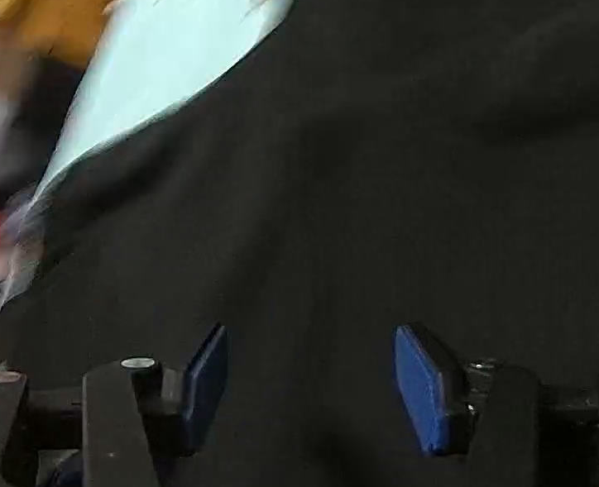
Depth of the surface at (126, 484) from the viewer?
6.4 cm
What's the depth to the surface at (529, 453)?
6.8 cm
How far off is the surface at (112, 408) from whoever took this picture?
8.1 cm
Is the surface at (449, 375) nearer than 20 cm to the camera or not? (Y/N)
Y
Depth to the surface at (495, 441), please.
7.2 cm
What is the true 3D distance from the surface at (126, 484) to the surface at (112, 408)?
1.9 cm
